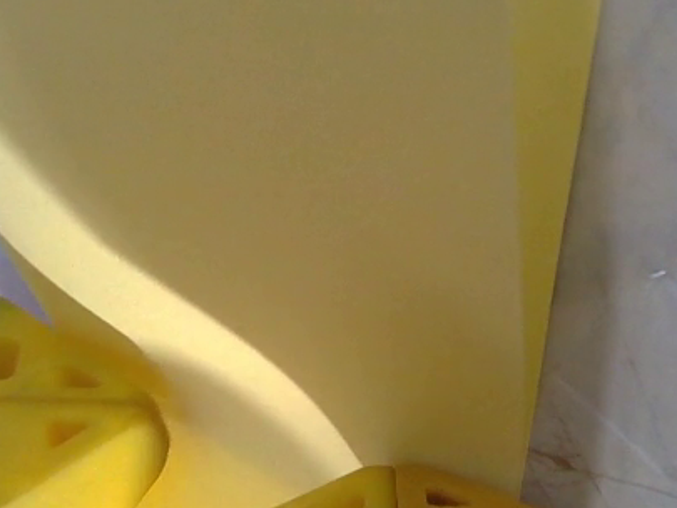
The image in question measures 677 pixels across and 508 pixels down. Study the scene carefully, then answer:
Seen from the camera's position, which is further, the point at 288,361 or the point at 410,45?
the point at 288,361

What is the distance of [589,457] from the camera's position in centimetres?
7.0

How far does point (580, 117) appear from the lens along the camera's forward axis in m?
0.058

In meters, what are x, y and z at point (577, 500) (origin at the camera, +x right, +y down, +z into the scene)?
(0.028, 0.028, 0.073)

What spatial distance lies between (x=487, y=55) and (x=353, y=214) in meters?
0.025

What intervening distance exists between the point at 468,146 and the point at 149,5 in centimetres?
4.9

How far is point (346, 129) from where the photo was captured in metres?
0.074

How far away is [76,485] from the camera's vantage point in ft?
0.332

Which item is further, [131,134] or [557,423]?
[131,134]

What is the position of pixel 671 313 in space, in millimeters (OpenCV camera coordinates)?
(31, 6, 59)

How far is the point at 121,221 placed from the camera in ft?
0.363

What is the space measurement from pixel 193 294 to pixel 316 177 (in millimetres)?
36

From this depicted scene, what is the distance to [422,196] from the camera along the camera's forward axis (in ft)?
0.231

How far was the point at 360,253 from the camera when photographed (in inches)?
3.10

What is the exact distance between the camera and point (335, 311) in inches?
3.36

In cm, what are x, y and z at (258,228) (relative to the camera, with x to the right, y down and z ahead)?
(-1.1, -0.3, 8.9)

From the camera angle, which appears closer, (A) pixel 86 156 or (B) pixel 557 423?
(B) pixel 557 423

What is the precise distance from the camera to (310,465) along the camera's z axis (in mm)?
103

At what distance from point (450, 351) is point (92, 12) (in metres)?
0.070

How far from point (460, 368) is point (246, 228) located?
0.035 metres

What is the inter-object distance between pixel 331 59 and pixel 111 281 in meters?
0.065
